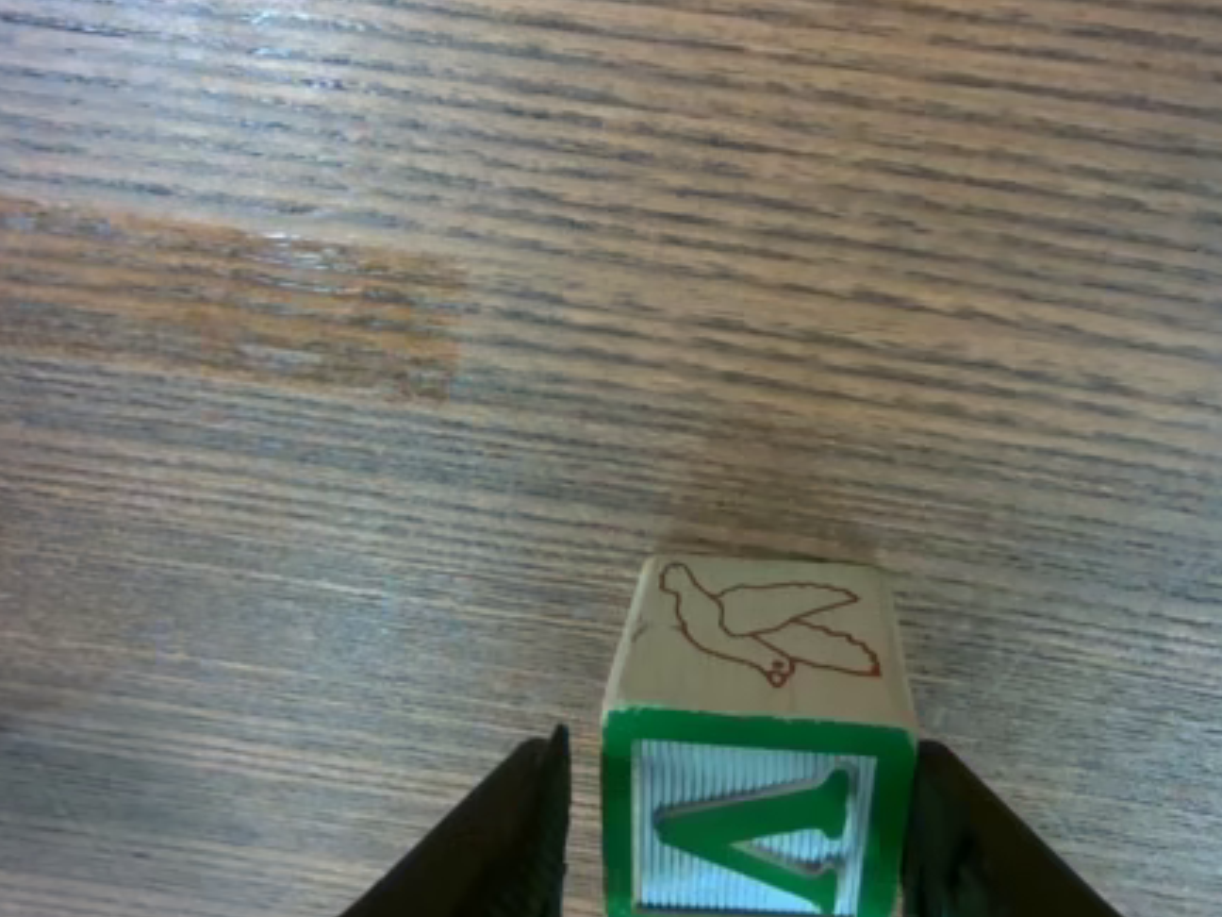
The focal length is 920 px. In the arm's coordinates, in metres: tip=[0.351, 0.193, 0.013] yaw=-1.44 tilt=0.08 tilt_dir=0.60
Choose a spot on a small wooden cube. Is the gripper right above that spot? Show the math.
Small wooden cube: at (759, 703)
Going straight down, the gripper lands at: (733, 784)
Error right in the image ≈ 0.003 m
Error up in the image ≈ 0.013 m
Image right, in the arm's axes = (cos(yaw), sin(yaw)) = (cos(-1.44), sin(-1.44)) = (0.130, -0.991)
Image up, in the arm's axes = (-sin(yaw), cos(yaw)) = (0.991, 0.130)
Move = error right × image right + error up × image up = 0.003 × (0.130, -0.991) + 0.013 × (0.991, 0.130) = (0.013, -0.001) m
Goal = tip + move = (0.351, 0.193) + (0.013, -0.001) = (0.364, 0.192) m
Distance to move = √(0.013² + (-0.001)²) = 0.013 m
Lined up (within 0.02 m)? 0.013 < 0.02, so yes
